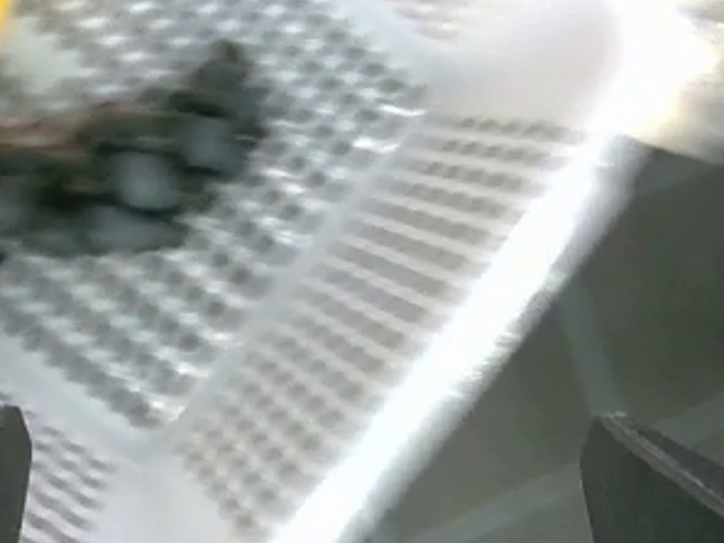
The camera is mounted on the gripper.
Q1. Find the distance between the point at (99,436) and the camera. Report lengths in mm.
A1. 347 millimetres

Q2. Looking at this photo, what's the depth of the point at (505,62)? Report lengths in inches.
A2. 13.0 inches

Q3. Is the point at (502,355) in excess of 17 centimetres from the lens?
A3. yes

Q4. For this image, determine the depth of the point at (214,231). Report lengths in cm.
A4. 36.1 centimetres

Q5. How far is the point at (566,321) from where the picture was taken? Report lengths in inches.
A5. 15.8 inches

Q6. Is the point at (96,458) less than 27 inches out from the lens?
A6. yes

